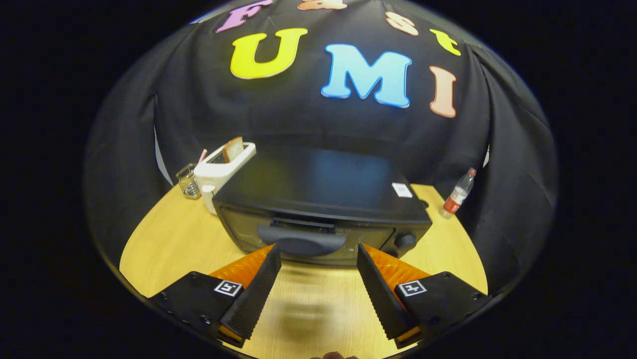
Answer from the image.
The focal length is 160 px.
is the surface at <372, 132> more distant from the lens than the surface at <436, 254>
yes
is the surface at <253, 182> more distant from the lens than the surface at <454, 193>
no
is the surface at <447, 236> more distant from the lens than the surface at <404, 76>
no
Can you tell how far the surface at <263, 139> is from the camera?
0.628 m
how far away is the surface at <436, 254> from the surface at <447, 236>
0.107 m
